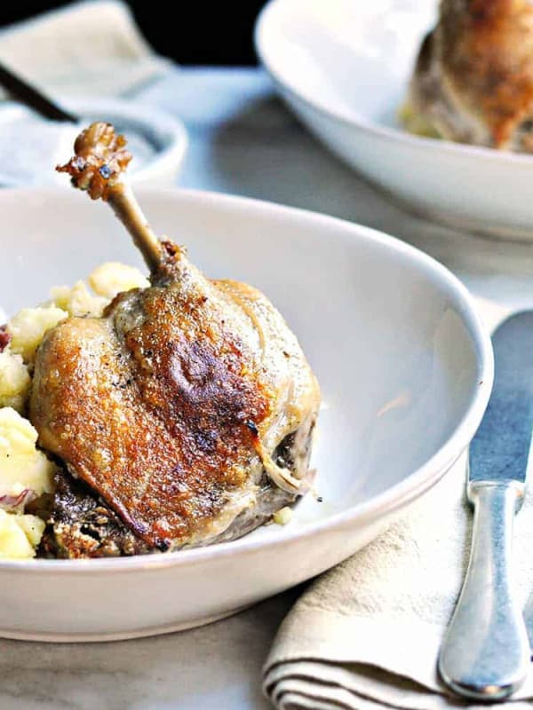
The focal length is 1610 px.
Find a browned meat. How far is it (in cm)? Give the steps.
Pixel: (172, 394)
Endpoints: (101, 124), (208, 543)
Size in pixels = √((208 - 101)² + (543 - 124)²) = 432 px
True size ≈ 15.6 cm
Distance from the camera = focal length × true size / size in pixels = 1610 × 15.6 / 432 = 58.1 cm
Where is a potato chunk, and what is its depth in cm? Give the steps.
Pixel: (116, 279)
Endpoints: (89, 280), (146, 278)
Size in pixels = √((146 - 89)² + (280 - 278)²) = 57 px
True size ≈ 2.4 cm
Distance from the camera = focal length × true size / size in pixels = 1610 × 2.4 / 57 = 67.8 cm
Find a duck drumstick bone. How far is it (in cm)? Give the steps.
Pixel: (111, 185)
Endpoints: (83, 131), (159, 266)
Size in pixels = √((159 - 83)² + (266 - 131)²) = 155 px
True size ≈ 6.2 cm
Distance from the camera = focal length × true size / size in pixels = 1610 × 6.2 / 155 = 64.4 cm
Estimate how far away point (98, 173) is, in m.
0.634
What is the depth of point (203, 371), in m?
0.585
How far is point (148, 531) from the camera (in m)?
0.553
